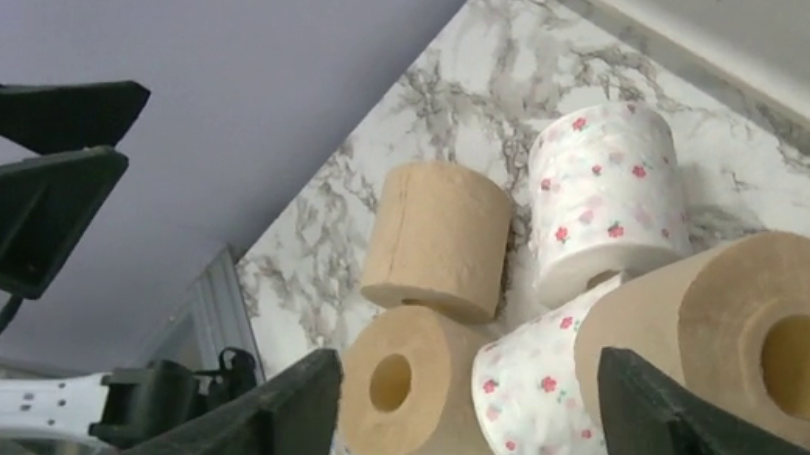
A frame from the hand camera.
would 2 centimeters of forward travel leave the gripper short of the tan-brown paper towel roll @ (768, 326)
yes
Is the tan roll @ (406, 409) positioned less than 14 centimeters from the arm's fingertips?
no
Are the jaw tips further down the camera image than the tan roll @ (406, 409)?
no
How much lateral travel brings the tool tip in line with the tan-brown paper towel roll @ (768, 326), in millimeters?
right 114 millimeters
